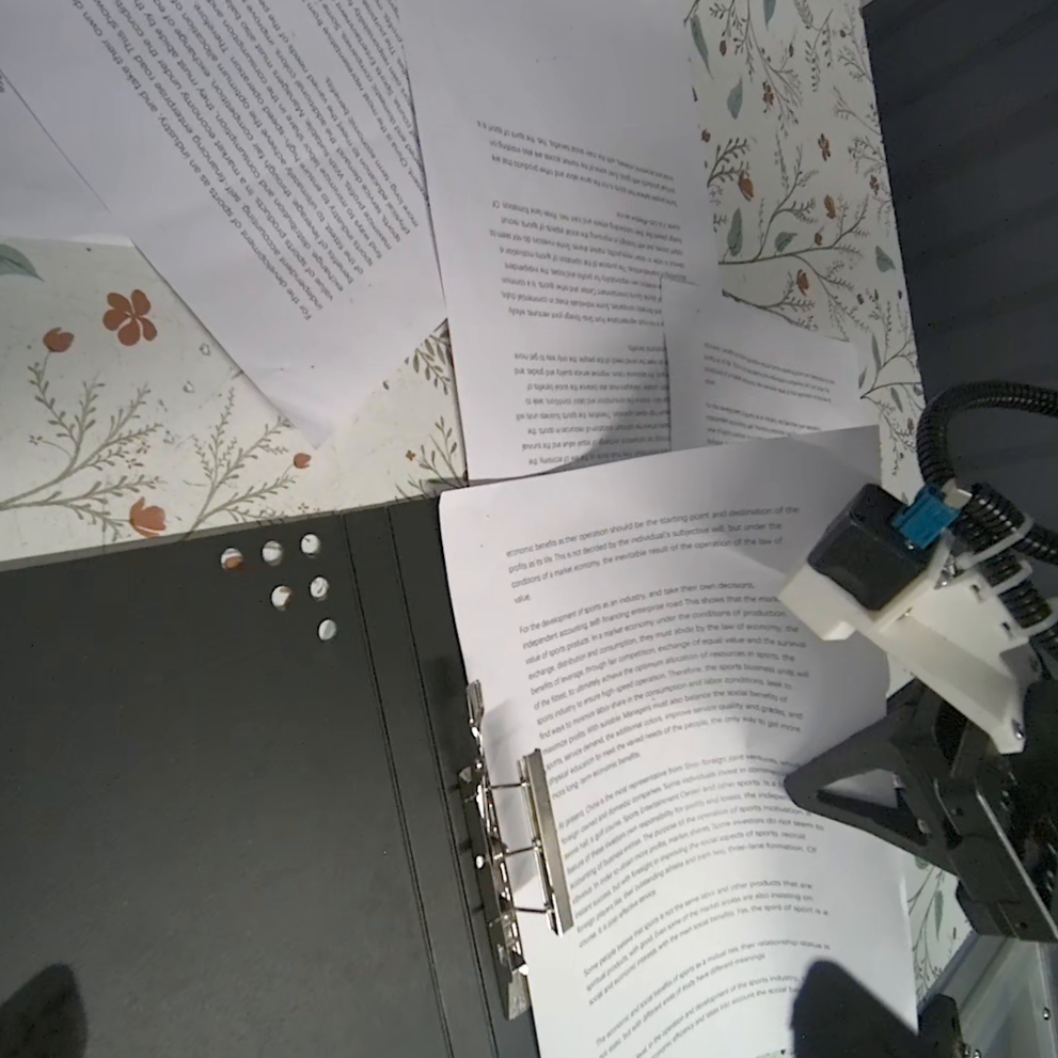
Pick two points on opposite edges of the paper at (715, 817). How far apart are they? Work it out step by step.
Actual span ~ 31.1 cm
Edges: (653, 456), (756, 1055)
Apparent span = sqrt((756 - 653)**2 + (1055 - 456)**2) = 608 px
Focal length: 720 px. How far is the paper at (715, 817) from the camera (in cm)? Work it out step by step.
Depth = focal length * actual span / apparent span = 720 * 31.1 / 608 = 36.8 cm
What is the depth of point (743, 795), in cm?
40.2
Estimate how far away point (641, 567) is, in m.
0.36
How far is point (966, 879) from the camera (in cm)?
26.1
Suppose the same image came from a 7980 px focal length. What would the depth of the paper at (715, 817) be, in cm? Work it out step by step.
Depth = focal length * actual span / apparent span = 7980 * 31.1 / 608 = 408.2 cm
